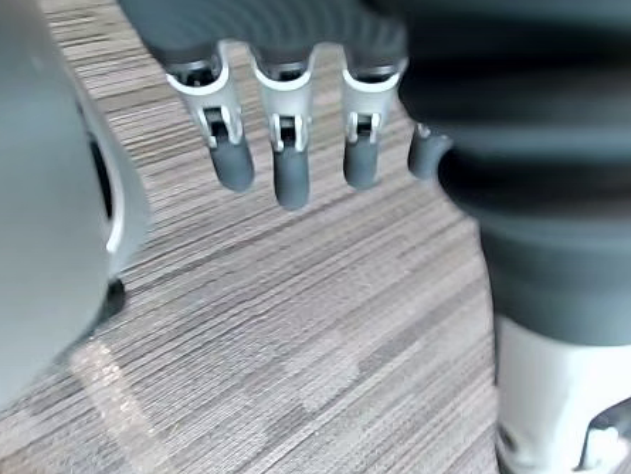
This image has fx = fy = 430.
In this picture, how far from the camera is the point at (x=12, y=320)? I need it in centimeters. 9.4 centimeters
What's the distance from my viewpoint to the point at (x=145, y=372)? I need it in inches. 21.4 inches
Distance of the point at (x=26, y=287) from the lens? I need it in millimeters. 96 millimeters
